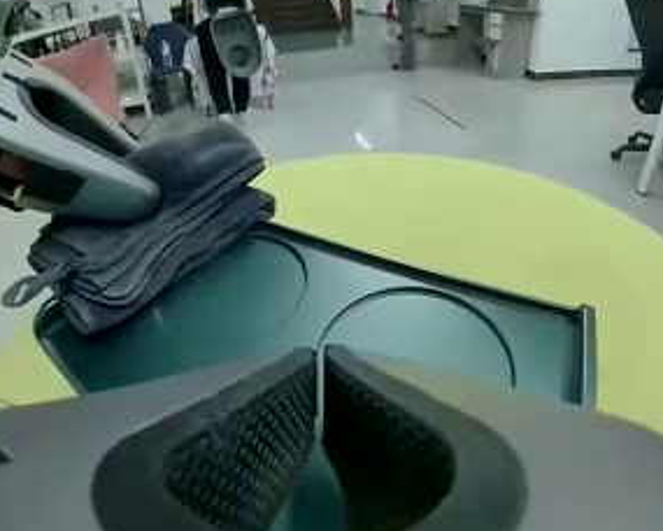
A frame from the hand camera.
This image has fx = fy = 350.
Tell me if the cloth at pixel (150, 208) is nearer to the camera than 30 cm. yes
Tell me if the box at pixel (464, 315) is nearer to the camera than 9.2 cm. no
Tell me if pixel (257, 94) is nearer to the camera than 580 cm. yes
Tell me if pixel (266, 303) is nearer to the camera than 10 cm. no
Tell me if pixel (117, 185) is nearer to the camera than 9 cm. no
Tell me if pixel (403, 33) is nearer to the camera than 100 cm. no
